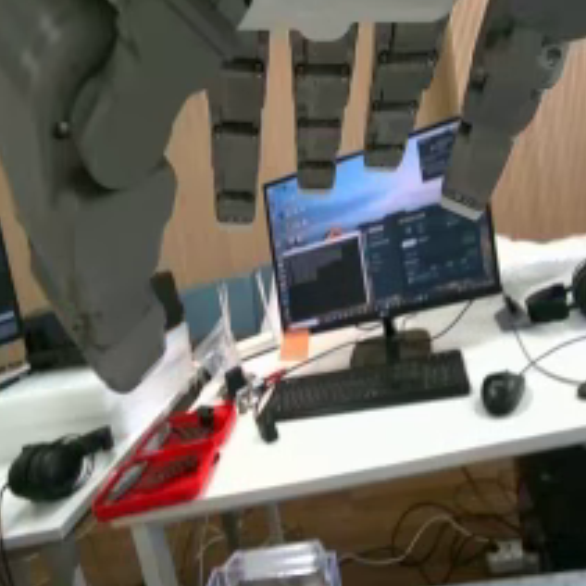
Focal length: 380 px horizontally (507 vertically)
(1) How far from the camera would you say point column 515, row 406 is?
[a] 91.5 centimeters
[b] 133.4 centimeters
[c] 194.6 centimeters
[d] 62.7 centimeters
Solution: [d] 62.7 centimeters
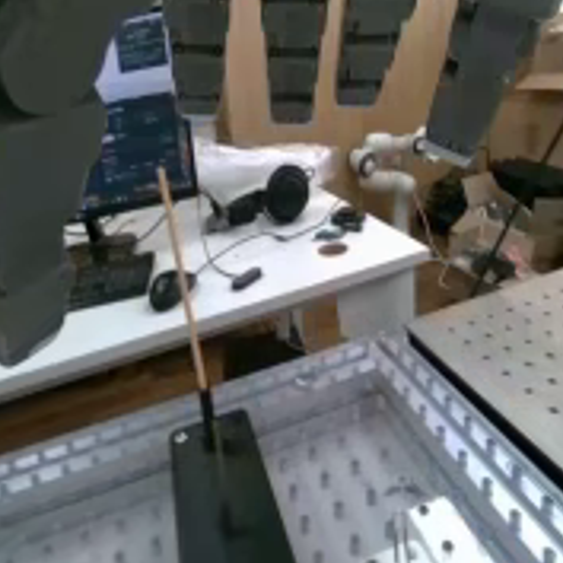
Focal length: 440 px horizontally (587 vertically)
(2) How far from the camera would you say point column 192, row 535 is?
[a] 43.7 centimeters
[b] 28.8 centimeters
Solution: [b] 28.8 centimeters
